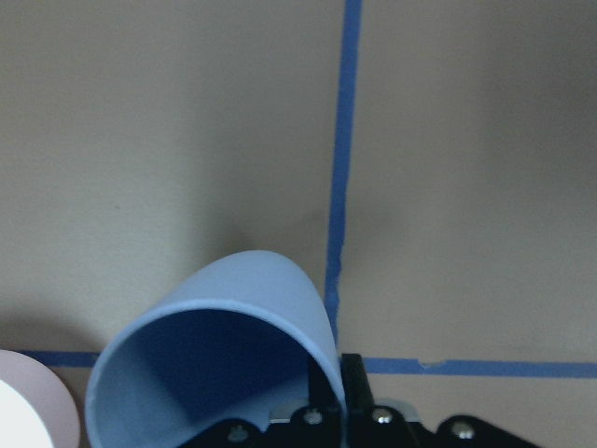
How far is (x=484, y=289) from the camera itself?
0.838ft

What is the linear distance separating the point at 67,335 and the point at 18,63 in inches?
6.27

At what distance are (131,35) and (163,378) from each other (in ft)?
0.610

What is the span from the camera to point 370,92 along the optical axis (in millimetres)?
245

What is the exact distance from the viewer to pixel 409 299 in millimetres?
256

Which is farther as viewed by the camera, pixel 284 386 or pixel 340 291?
pixel 340 291

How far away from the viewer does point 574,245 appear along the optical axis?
25.3cm

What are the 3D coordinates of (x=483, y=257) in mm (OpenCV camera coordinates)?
(107, 18, 254)

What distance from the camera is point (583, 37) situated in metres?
0.242

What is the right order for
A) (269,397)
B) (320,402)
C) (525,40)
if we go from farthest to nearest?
1. (525,40)
2. (269,397)
3. (320,402)

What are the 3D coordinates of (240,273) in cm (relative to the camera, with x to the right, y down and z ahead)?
(-2.4, 1.9, 17.0)

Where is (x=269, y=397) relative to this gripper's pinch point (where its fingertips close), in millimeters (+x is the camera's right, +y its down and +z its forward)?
(-27, 20, 35)

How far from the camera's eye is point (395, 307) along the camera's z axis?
0.841 feet

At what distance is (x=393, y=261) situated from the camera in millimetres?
254

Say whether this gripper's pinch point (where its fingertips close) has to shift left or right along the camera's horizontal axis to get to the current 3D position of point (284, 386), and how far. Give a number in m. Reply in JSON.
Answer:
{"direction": "left", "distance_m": 0.020}

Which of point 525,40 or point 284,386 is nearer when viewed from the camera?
point 284,386

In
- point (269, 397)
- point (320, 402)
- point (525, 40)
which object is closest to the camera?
point (320, 402)

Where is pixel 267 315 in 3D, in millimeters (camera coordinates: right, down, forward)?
(-10, 27, 132)

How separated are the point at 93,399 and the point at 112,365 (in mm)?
12

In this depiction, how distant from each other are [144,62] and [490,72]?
0.195m

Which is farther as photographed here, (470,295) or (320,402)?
(470,295)

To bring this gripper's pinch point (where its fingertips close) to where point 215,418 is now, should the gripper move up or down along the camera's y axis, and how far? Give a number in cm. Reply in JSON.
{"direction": "down", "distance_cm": 2.2}

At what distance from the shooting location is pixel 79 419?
0.848ft

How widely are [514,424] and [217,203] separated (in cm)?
22.4

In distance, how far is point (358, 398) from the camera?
0.126m

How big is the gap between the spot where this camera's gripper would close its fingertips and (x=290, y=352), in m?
0.072

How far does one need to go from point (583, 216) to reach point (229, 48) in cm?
22.5
